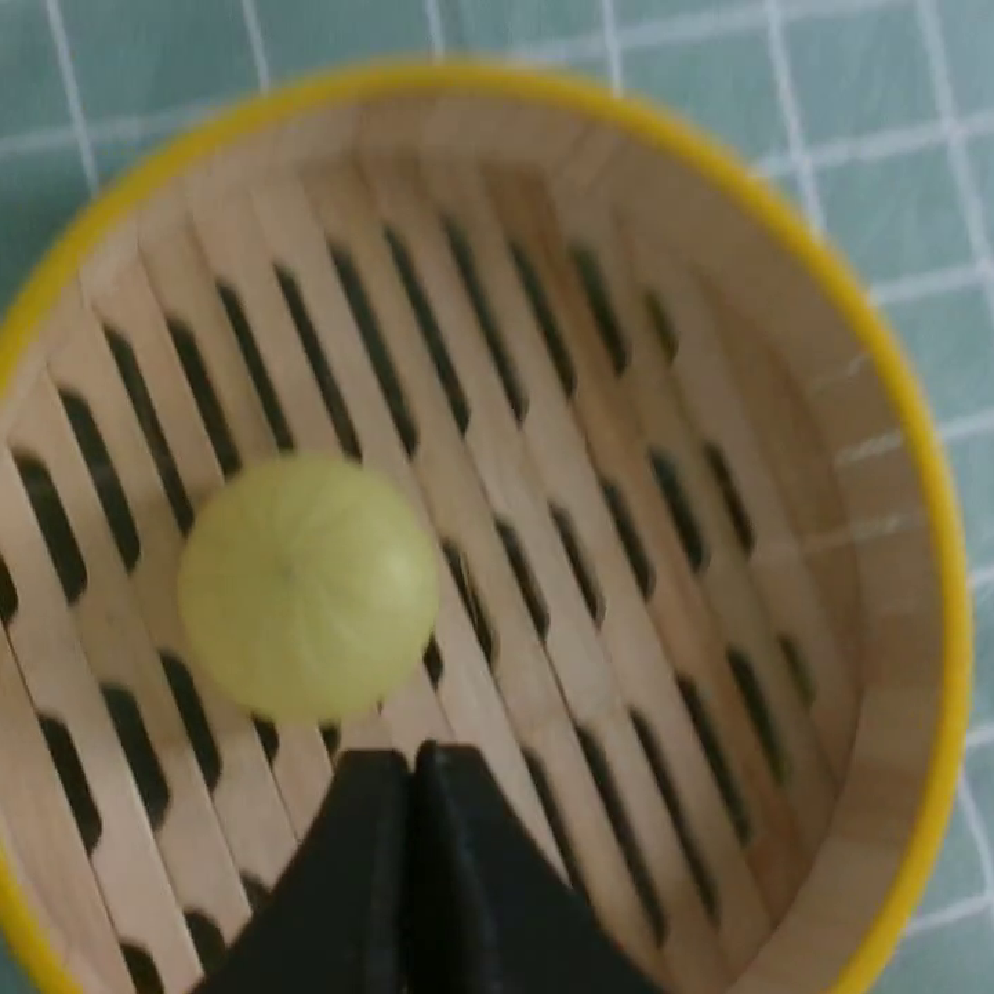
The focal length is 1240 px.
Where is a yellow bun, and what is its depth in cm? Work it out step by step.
Position in the image: (305, 588)
Opposite edges: (307, 453), (307, 726)
Apparent size = 726 - 453 = 273 px
Physical size ~ 5.8 cm
Depth = focal length * physical size / apparent size = 1240 * 5.8 / 273 = 26.3 cm
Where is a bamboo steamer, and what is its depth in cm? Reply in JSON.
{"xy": [873, 454], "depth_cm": 28.9}
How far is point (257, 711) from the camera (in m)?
0.260
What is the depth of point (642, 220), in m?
0.300
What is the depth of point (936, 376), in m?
0.328
